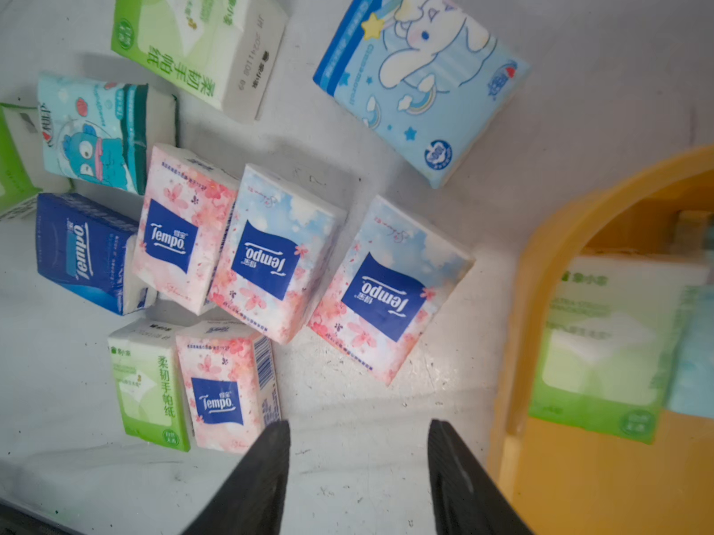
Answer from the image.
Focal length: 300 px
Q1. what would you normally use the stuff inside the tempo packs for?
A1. they're tissues, so for wiping your nose, face or hands.

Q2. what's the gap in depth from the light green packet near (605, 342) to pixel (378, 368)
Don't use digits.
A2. three centimetres

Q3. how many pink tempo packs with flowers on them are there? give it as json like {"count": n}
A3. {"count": 4}

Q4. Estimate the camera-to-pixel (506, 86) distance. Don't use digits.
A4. eleven centimetres

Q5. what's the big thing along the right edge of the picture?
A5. a yellow-orange plastic bin

